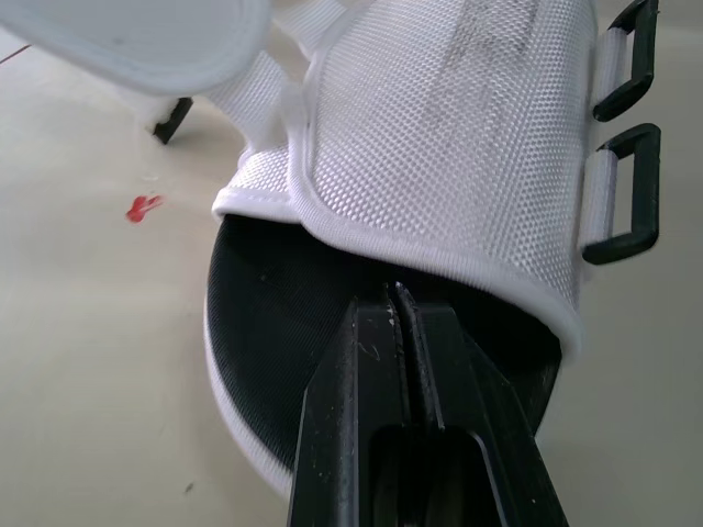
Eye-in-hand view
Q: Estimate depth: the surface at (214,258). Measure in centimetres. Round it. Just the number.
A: 12
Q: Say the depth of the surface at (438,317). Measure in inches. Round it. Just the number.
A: 3
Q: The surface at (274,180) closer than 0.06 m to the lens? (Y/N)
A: N.
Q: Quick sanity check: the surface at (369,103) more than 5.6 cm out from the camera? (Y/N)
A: Y.
